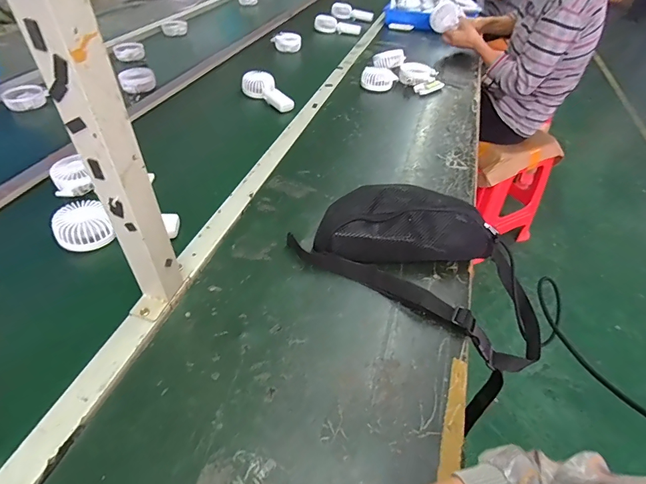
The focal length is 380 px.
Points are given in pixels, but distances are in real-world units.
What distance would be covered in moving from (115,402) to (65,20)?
0.383 meters

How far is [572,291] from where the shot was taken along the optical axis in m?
1.523

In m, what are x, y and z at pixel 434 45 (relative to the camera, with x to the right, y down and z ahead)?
(0.405, -0.719, 1.370)

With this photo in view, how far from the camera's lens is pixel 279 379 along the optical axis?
17.87 inches

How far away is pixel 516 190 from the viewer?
1.618 meters

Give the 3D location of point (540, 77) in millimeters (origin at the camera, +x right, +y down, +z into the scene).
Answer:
(641, -484, 1106)

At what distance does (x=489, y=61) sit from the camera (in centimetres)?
120.0

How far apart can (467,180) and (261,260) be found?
45.0cm

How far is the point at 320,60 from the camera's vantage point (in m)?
1.433

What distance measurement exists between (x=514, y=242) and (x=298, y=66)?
1.133 meters

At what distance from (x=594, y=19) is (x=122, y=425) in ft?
4.617

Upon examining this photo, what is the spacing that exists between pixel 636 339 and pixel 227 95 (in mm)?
1532

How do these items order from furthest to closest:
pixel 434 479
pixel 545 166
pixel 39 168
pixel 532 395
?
pixel 545 166, pixel 532 395, pixel 39 168, pixel 434 479

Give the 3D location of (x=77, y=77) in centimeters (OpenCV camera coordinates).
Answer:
(-20.4, -13.7, 31.3)

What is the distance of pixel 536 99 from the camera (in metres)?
1.197

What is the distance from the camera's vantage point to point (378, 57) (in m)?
1.092

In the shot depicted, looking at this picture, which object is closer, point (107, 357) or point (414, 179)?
point (107, 357)

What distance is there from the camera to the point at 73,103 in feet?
1.082

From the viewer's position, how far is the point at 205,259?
0.590 m

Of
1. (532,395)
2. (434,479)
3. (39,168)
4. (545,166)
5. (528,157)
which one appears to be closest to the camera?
(434,479)

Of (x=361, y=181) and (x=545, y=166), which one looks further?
(x=545, y=166)

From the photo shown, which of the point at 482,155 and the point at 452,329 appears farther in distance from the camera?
the point at 482,155

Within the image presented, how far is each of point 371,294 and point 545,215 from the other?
1.578 m
